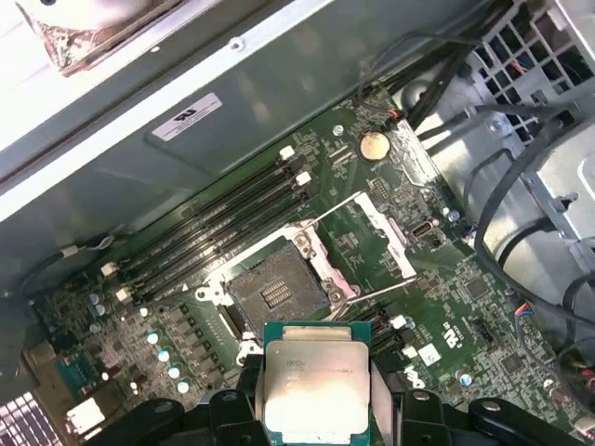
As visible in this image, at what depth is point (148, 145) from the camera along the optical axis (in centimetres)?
15.8

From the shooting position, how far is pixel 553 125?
0.630 feet

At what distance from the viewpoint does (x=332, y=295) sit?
257mm

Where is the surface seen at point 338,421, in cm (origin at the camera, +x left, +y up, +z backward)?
(-1.8, -8.0, -15.1)

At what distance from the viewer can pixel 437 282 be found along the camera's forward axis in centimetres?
26.1

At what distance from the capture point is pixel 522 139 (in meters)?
0.262

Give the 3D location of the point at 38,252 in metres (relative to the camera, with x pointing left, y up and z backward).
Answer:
(0.141, -0.013, -0.200)

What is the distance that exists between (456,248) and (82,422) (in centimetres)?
28.2

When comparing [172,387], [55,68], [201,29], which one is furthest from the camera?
[55,68]

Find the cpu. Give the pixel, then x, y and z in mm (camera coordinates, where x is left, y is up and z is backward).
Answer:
(315, 383), at (-8, -64, -152)

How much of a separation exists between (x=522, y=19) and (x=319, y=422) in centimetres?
23.5

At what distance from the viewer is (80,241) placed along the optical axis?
0.228 m

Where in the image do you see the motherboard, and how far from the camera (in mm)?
(465,291), 260 mm

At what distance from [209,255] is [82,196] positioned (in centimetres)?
11.0

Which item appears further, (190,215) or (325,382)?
(190,215)

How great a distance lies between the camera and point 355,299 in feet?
0.859

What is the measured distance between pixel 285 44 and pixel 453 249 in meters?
0.186

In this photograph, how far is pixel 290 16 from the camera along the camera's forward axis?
0.376 ft

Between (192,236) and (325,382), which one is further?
(192,236)

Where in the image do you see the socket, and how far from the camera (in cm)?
[277, 291], 26.4 cm
